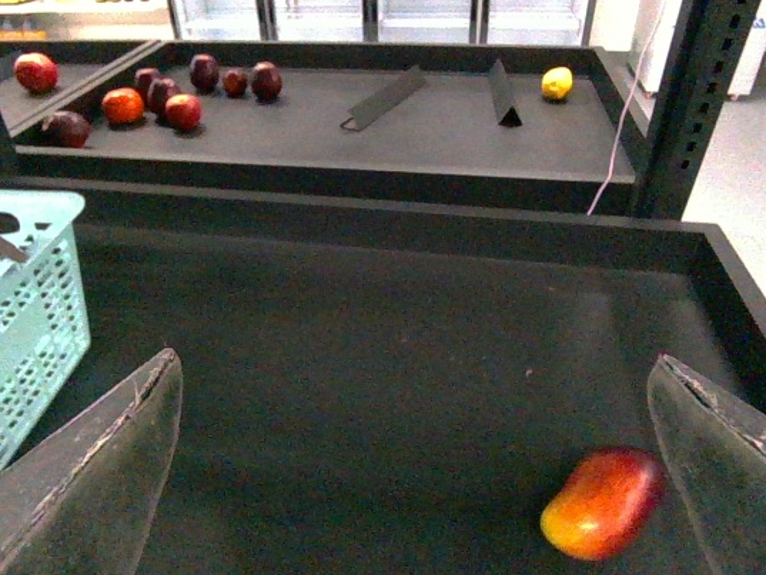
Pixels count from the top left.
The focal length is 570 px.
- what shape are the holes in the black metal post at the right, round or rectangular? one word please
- rectangular
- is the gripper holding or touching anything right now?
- no, the gripper is open and doesn't seem to be holding anything.
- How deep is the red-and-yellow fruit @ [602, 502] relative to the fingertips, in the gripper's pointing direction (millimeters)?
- 210 millimetres
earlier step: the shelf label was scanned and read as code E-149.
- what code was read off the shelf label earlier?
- the shelf label code was E-149.
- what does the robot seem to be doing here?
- it seems to be picking up or sorting fruit on a dark display shelf.
